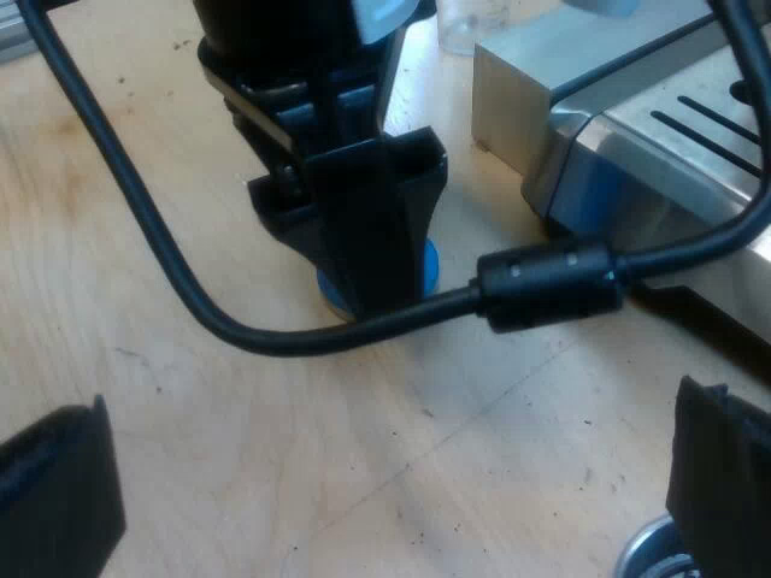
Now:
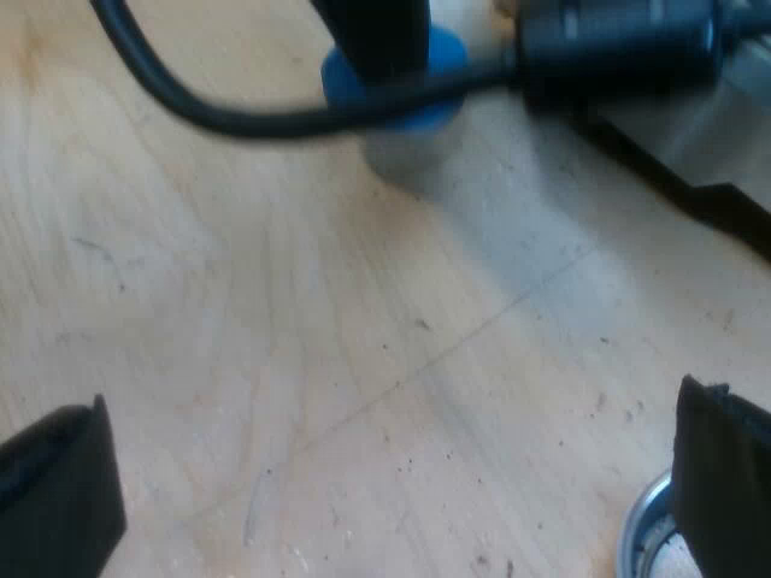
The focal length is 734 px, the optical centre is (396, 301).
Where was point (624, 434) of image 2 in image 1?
[610, 504]
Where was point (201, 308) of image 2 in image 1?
[230, 405]
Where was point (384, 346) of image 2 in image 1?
[394, 433]
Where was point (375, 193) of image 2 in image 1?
hidden
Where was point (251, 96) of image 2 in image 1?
hidden
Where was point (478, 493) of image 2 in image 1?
[484, 561]
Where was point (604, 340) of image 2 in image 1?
[587, 422]
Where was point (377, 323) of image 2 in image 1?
[387, 413]
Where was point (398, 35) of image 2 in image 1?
moved
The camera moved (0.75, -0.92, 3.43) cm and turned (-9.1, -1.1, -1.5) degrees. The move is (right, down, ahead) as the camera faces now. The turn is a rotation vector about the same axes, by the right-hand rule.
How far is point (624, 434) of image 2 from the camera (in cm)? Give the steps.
Match in image 1: (610, 504)
Lens distortion: small
Without the rotation = (610, 504) rotated by (9.1, 1.1, 1.5) degrees = (615, 389)
Shift in y = 389 − 434 = -45 px
Pixels from centre = 389 − 301 = 88 px
Depth = (focal length × move down − pixels from centre × move ahead) / shift = (734 × (-0.92) − 88 × 3.43) / (-45) = (-675.28 − 301.84) / (-45) = -977.12 / (-45) = 21.7 cm
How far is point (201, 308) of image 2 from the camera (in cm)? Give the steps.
Match in image 1: (230, 405)
Lens distortion: small
Without the rotation = (230, 405) rotated by (9.1, 1.1, 1.5) degrees = (245, 283)
Shift in x = 245 − 201 = 44 px
Pixels from centre = 245 − 396 = -151 px
Depth = (focal length × move right − pixels from centre × move ahead) / shift = (734 × 0.75 − (-151) × 3.43) / 44 = (550.5 − (-517.93)) / 44 = 1068.43 / 44 = 24.3 cm
